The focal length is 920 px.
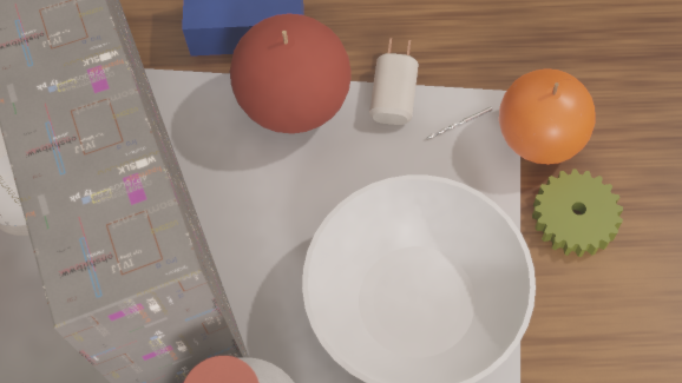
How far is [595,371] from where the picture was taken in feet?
1.724

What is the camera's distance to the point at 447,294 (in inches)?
21.41

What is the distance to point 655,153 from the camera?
0.585 m

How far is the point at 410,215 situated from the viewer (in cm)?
55.2

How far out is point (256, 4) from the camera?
2.004 ft

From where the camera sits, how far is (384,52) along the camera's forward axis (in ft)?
2.057

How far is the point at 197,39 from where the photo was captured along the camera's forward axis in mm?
614

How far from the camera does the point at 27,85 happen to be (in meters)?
0.375

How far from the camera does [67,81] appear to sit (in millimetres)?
375

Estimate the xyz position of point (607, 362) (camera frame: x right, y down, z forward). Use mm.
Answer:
(154, 99, 527)
